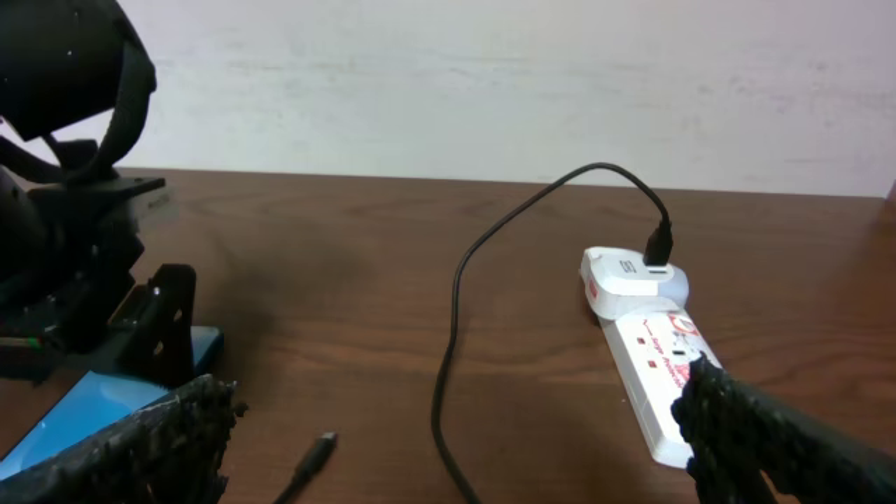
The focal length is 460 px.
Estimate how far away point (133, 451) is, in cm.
6.8
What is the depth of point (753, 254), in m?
0.461
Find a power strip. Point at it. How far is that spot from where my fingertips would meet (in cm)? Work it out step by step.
Where the fingertips would meet: at (442, 416), depth ≈ 9.5 cm
Power strip: at (636, 294), depth ≈ 32.6 cm
Forward = object depth − fingertip depth = 32.6 − 9.5 = 23.1 cm
Right of the fingertips ≈ 13.9 cm
Down from the fingertips ≈ -0.3 cm
Total distance = √(forward² + right² + down²) = √(23.1² + 13.9² + (-0.3)²) = 27.0 cm
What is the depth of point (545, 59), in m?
0.533
